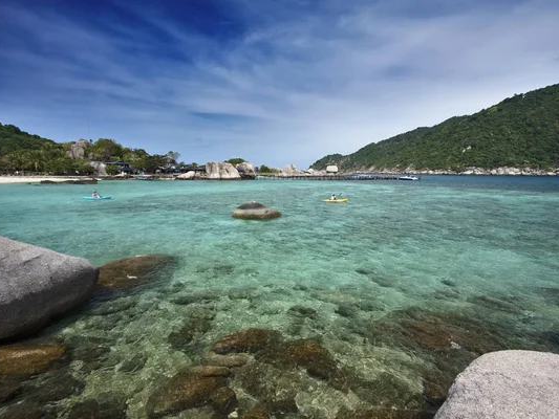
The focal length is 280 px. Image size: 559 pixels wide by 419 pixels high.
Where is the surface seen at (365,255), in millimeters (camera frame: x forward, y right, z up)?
(13894, 4324, -2301)

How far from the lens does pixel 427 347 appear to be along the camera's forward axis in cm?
634

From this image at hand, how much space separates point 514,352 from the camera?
13.7 feet

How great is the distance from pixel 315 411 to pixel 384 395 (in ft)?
4.33

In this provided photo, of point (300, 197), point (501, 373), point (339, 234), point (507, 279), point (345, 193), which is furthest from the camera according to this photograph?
point (345, 193)

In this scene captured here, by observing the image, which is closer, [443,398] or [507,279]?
[443,398]

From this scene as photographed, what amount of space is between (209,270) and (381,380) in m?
7.99

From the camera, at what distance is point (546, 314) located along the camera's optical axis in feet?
25.6

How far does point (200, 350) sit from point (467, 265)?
11.6 m

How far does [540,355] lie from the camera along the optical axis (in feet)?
12.9

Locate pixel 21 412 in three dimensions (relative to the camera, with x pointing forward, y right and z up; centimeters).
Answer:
(466, -416, -328)

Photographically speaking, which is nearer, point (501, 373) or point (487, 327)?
point (501, 373)

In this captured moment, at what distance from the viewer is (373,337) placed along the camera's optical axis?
269 inches

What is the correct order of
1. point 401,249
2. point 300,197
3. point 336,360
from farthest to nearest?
point 300,197 > point 401,249 > point 336,360

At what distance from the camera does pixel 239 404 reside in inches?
188

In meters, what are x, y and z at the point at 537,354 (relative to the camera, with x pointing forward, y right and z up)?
(3.99, 3.79, -2.14)

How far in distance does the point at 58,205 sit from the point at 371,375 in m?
38.6

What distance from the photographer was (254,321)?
7.70 meters

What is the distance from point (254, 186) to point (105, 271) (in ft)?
200

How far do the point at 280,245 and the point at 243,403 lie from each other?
11018 millimetres

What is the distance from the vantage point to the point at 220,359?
5994 mm

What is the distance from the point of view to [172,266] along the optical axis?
39.5ft

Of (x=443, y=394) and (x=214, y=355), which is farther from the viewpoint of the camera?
(x=214, y=355)
